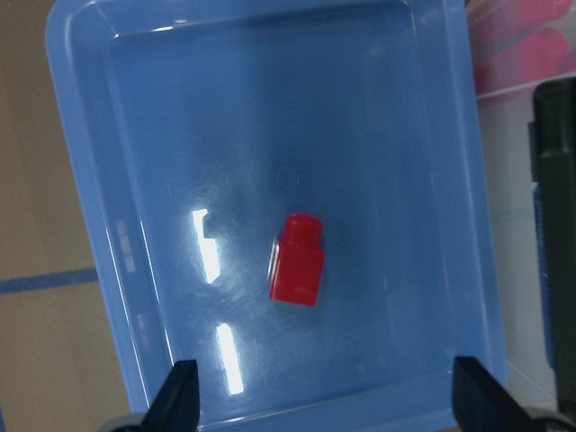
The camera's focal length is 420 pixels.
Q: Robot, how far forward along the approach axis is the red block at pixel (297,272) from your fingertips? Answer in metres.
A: 0.118 m
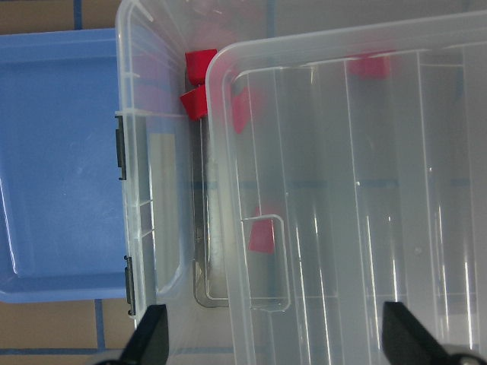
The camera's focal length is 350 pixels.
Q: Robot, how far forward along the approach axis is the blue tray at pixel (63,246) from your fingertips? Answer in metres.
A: 0.305 m
